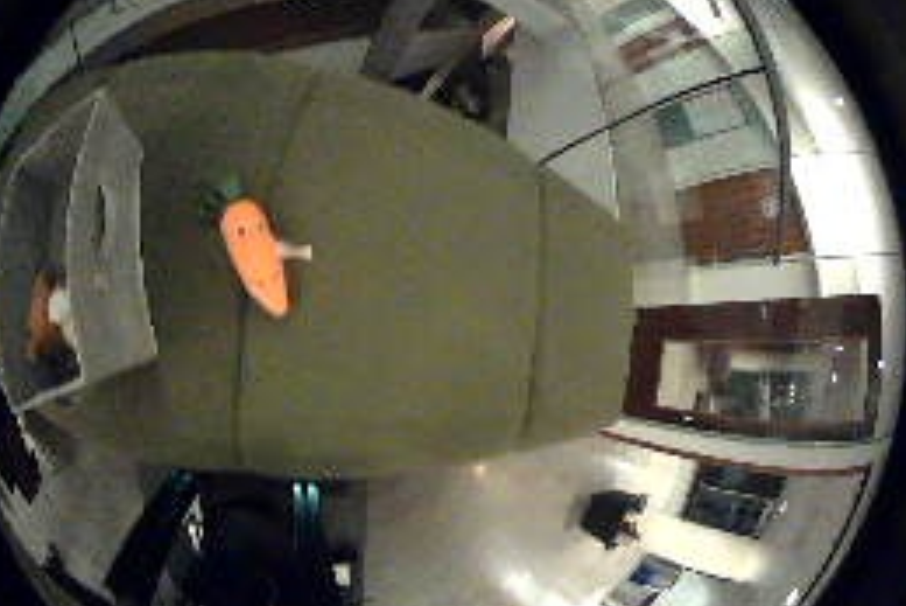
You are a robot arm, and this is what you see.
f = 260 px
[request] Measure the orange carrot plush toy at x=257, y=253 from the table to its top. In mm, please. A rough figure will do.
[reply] 60 mm
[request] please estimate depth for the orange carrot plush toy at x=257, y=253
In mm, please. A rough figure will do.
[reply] 283 mm
